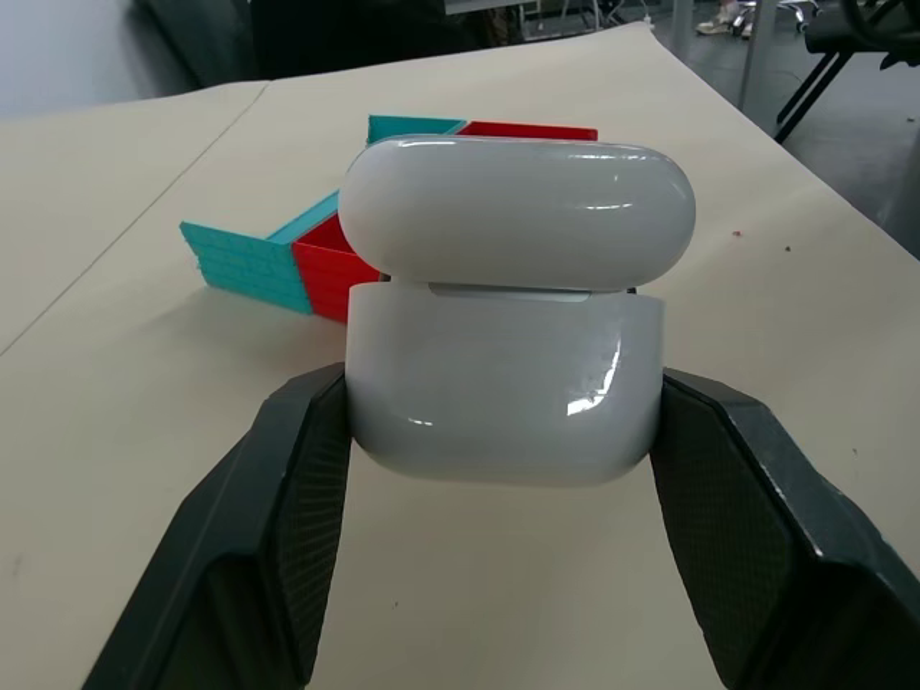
How wide is the glossy white case at [525, 387], so I know how far to open the claw (mm)?
29 mm or so.
Give the true size of the glossy white case at [525, 387] along its longest axis. [mm]
around 50 mm
